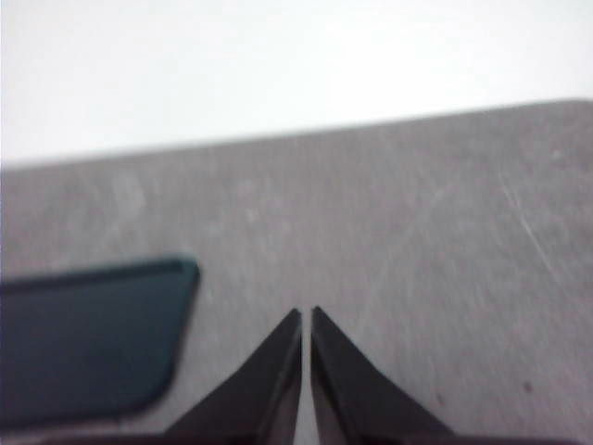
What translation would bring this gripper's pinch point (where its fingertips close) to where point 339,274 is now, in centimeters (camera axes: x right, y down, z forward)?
(3.0, 1.7, 24.2)

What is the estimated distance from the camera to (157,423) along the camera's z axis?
25.8 cm

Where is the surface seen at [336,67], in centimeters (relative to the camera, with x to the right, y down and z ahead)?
(5.3, -24.8, 67.4)

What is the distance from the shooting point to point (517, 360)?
26.8 centimetres

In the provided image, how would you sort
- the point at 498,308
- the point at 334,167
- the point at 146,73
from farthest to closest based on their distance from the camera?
the point at 146,73 > the point at 334,167 > the point at 498,308

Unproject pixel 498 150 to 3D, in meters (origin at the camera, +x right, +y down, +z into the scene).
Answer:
(0.261, -0.095, 0.564)

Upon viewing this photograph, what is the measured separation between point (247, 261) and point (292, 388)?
0.30 meters

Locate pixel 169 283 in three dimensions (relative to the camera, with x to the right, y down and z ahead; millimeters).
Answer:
(-121, 55, 375)

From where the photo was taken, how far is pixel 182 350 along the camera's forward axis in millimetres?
307

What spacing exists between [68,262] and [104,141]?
357 mm

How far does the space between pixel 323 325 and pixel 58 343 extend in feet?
0.98

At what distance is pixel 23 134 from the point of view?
714 millimetres

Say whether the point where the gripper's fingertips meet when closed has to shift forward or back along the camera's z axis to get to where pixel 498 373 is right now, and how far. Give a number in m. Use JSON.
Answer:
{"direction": "forward", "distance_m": 0.138}

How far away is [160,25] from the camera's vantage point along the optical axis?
2.103 ft

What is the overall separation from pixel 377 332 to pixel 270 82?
1.644 ft

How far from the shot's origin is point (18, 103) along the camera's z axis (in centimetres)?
69.0

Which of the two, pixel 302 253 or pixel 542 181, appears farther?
pixel 542 181

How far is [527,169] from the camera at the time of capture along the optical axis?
1.661ft

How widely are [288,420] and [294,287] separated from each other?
26.2 cm

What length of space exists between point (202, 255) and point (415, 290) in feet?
0.68

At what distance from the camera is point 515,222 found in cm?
40.8

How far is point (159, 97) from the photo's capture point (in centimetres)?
69.1

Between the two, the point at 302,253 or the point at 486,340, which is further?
the point at 302,253

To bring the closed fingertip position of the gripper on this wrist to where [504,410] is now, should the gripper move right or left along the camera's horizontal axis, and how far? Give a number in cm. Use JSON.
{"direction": "right", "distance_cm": 11.3}

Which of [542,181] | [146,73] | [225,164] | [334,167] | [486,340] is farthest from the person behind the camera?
[146,73]

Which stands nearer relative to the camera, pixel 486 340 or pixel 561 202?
pixel 486 340

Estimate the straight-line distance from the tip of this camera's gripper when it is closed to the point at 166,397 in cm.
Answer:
19.4
